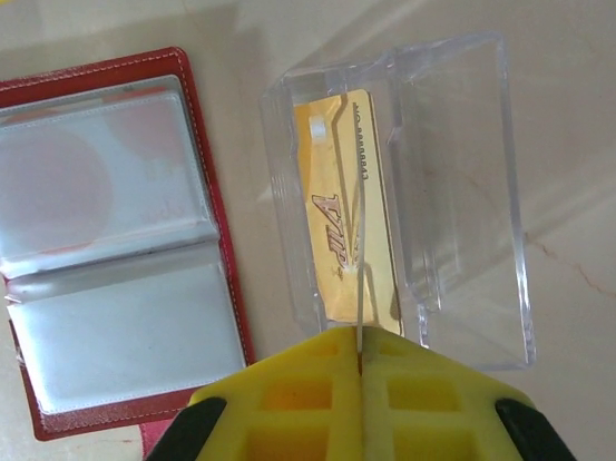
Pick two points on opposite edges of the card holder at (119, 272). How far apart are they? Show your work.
Physical size ≈ 15.6 cm
Opposite edges: (76, 68), (149, 420)
Size in pixels = √((149 - 76)² + (420 - 68)²) = 359 px
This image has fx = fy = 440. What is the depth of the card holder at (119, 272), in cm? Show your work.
Depth = focal length · physical size / size in pixels = 440 · 15.6 / 359 = 19.1 cm
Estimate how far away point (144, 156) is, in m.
0.18
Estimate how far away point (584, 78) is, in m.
0.18
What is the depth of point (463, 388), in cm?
6.6
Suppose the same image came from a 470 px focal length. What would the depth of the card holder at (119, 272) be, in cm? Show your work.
Depth = focal length · physical size / size in pixels = 470 · 15.6 / 359 = 20.4 cm
